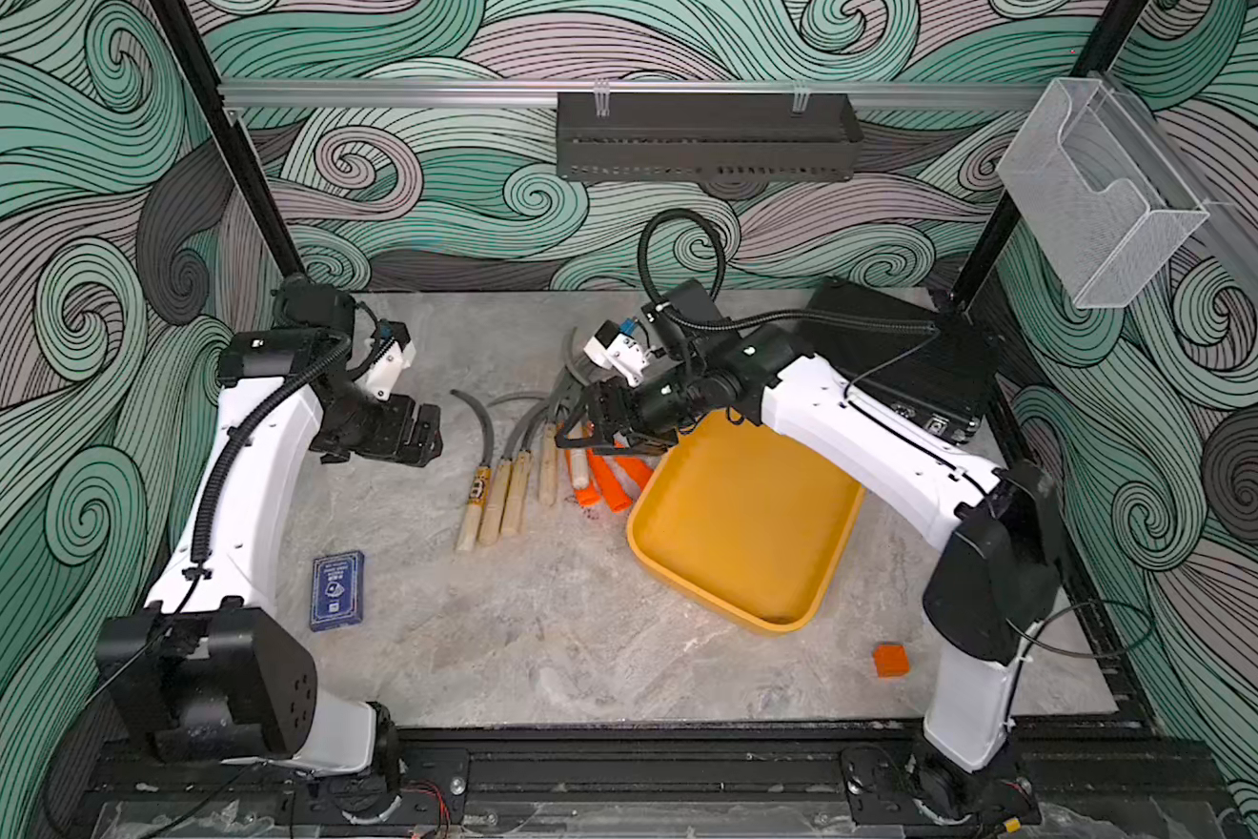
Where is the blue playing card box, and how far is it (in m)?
(338, 578), 0.884 m
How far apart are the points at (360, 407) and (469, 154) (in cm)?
54.5
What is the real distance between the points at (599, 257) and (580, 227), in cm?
7.0
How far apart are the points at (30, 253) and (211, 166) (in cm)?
35.8
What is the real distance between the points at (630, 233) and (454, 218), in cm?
29.9
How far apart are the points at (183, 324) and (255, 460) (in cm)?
56.9
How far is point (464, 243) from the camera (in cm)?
120.9
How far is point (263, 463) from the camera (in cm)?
48.0
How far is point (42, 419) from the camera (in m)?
0.702
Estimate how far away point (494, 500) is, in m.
0.960
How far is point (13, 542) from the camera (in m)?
0.668
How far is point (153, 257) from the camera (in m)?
0.870
